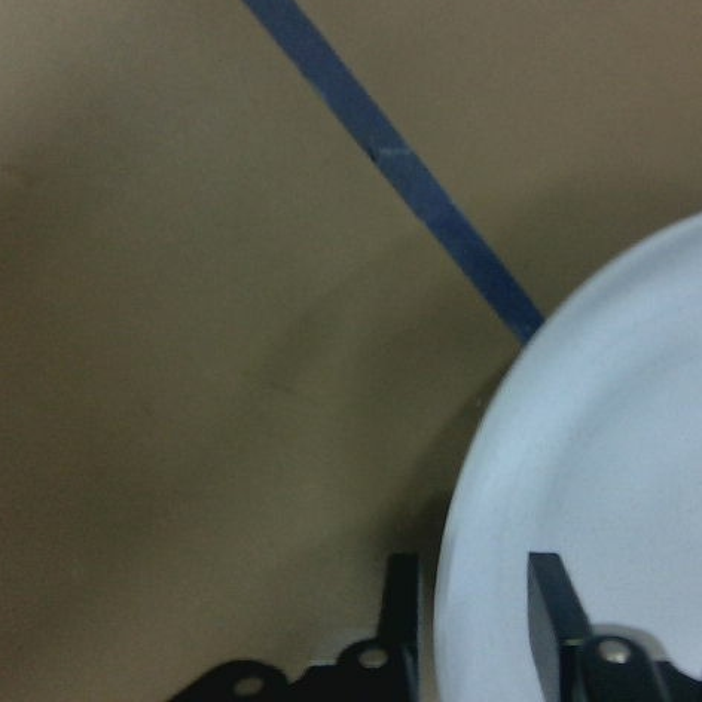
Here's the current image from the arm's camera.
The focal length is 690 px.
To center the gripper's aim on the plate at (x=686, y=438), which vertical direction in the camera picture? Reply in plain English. Up.
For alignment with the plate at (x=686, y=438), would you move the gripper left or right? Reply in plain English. From what I can see, right.
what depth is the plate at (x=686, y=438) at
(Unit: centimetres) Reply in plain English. Close to 20.2 centimeters.
